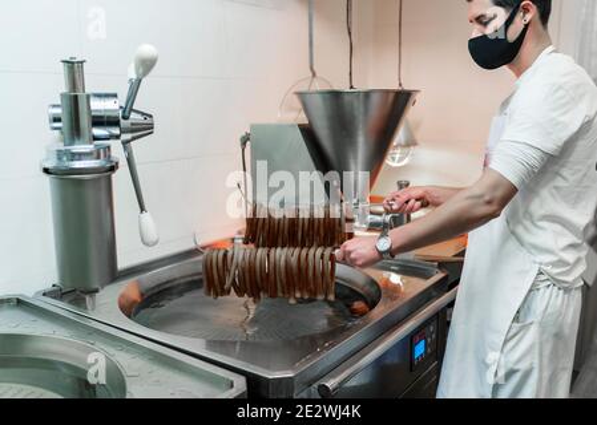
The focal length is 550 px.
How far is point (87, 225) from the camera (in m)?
0.875
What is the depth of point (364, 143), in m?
1.468
